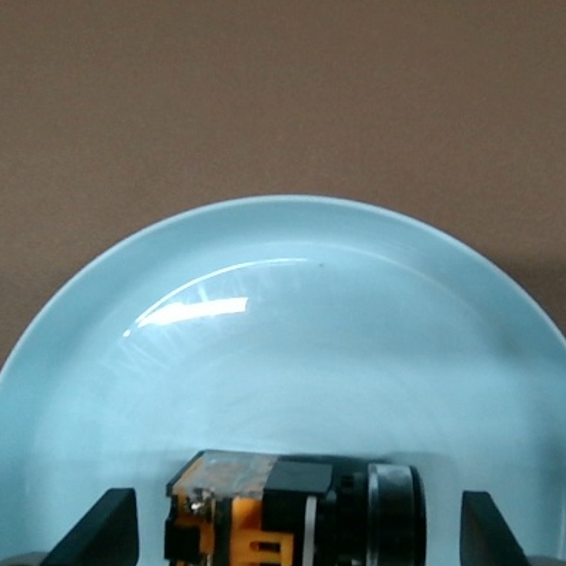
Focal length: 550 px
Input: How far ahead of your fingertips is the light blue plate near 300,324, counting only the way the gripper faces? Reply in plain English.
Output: Along the tool axis, the light blue plate near 300,324 sits beyond the tool tip by 0.7 centimetres.
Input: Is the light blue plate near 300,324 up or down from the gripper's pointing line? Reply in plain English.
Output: For pointing at the light blue plate near 300,324, the required vertical shift in the gripper frame is up.
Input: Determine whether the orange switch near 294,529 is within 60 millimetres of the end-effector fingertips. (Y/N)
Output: Y
